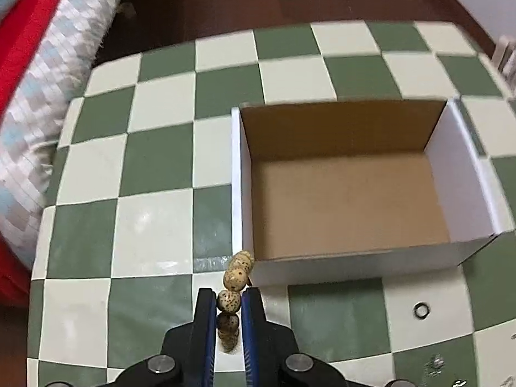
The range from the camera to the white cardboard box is 280 mm.
